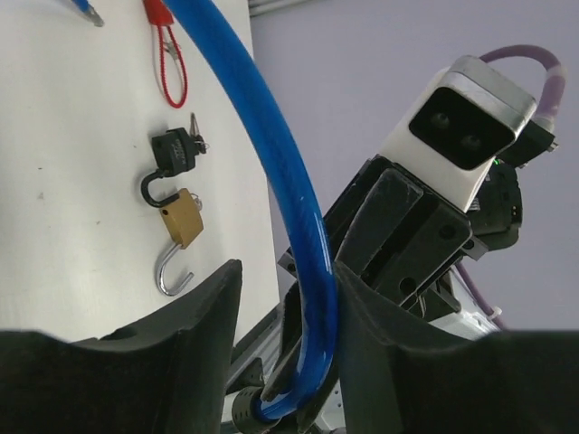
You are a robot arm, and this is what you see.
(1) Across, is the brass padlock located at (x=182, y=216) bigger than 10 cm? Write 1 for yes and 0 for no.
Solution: 0
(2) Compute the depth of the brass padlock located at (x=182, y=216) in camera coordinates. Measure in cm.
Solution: 45.3
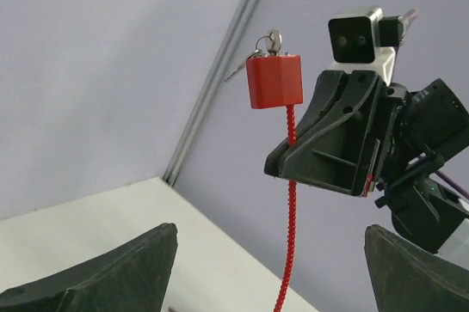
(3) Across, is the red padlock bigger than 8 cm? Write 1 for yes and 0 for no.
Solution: 0
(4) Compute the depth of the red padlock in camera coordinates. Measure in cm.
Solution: 20.5
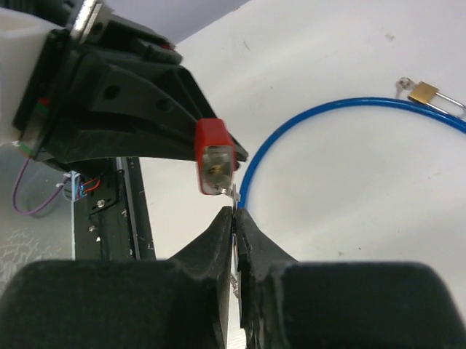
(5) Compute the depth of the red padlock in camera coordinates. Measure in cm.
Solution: 14.5
